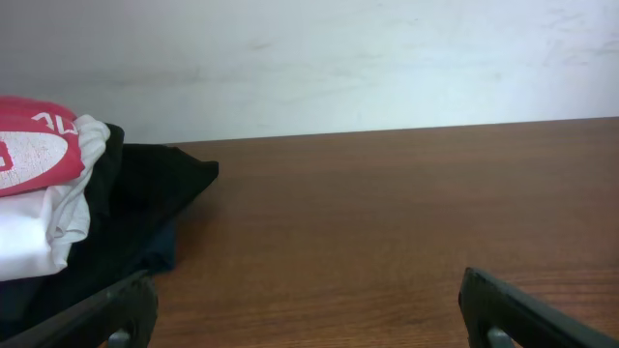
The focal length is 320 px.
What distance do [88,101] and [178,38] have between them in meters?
0.21

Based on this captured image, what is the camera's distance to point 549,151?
0.54m

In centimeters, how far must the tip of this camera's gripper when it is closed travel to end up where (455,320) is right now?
23.4

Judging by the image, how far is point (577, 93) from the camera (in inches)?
24.75

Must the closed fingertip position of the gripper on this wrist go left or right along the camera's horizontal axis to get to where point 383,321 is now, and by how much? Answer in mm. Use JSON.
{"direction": "right", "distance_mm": 63}

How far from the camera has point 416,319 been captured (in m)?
0.27

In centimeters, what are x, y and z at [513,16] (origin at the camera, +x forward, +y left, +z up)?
(54.9, -35.7, 28.0)

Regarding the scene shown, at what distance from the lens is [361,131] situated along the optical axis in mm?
635

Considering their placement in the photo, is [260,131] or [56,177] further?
[260,131]

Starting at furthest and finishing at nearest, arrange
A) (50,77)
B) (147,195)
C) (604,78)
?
(604,78)
(50,77)
(147,195)

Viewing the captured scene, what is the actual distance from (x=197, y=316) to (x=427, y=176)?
14.27 inches

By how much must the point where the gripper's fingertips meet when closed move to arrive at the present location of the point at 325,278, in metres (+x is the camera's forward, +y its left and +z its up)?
(0.219, -0.015, -0.070)

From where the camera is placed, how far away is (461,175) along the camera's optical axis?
47.6 centimetres

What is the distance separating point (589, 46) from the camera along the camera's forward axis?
584 millimetres

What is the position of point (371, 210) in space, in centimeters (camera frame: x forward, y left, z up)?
(40.9, -7.9, -4.6)

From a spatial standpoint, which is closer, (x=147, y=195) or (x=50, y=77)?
(x=147, y=195)

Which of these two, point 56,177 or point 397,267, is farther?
point 397,267

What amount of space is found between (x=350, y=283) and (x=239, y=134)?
16.00 inches

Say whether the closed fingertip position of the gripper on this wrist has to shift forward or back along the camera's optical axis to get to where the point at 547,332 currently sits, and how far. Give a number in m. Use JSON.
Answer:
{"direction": "back", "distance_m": 0.034}

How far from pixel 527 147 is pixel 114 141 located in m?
0.65

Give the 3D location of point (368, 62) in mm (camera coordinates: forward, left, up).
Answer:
(569, -105, 204)

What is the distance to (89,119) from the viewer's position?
365 millimetres

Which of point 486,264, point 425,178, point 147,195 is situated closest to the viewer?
point 486,264

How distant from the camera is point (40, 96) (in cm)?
55.8

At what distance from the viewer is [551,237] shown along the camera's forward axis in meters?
0.35

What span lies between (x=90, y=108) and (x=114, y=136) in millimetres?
260

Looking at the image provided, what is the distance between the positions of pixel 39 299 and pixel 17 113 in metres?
0.18
